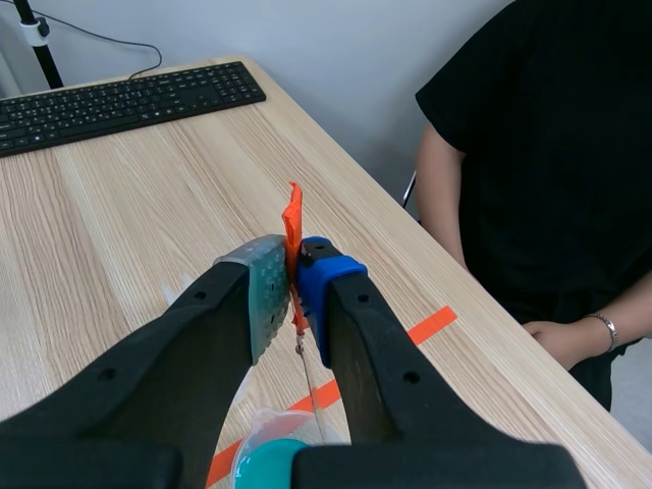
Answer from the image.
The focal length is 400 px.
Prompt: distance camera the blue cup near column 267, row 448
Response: ~34.9 centimetres

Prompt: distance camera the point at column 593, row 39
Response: ~49.2 centimetres

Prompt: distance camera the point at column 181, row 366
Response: ~7.5 centimetres

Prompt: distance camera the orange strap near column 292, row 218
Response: ~12.4 centimetres

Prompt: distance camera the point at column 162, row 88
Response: ~69.5 centimetres

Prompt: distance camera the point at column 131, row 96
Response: ~67.0 centimetres

